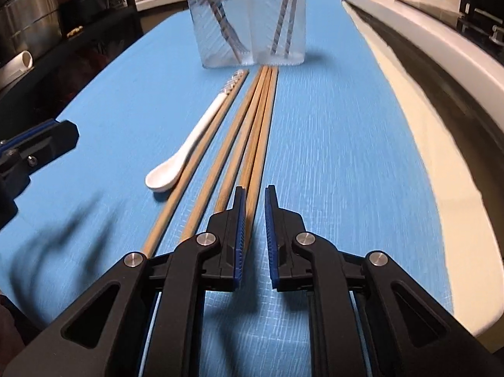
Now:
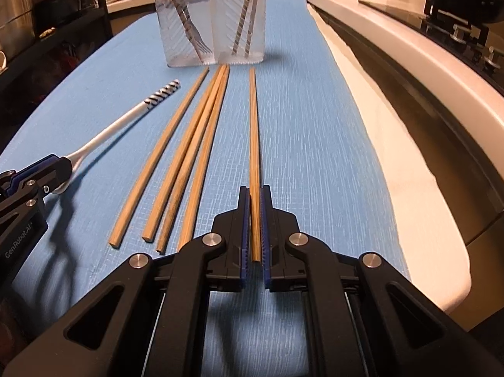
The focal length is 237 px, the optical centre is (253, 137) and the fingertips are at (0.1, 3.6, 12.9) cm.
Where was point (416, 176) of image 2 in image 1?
[463, 193]
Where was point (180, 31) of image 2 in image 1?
[215, 30]
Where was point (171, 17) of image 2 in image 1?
[206, 15]
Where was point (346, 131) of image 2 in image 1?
[395, 143]
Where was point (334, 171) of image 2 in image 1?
[385, 188]
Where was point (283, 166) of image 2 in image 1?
[332, 182]
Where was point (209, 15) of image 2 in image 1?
[246, 13]
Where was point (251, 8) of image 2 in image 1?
[291, 6]
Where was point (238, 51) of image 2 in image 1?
[277, 51]
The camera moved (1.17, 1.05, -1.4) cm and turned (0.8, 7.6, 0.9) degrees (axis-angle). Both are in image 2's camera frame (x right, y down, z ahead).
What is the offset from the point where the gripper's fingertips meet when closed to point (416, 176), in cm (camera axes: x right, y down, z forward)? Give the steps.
Same point in image 1: (463, 193)
Lens distortion: too large to triangulate
Depth by eye ≈ 15.9 cm
Right of the camera ≈ 13.4 cm
Down from the camera ≈ 3.2 cm
From the fingertips = (right, down, depth) − fingertips = (13.4, 3.2, 15.9) − (0.1, 3.6, 12.9) = (13.3, -0.4, 3.0) cm
If I closed now, would that point be between the fingertips? no
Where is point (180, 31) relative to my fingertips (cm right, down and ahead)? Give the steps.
Same point in image 1: (215, 30)
Lens distortion: too large to triangulate
Depth by eye ≈ 28.4 cm
Right of the camera ≈ -9.8 cm
Down from the camera ≈ -14.2 cm
From the fingertips = (right, down, depth) − fingertips = (-9.8, -14.2, 28.4) − (0.1, 3.6, 12.9) = (-9.9, -17.8, 15.5) cm
If I closed now, would that point be between the fingertips? no
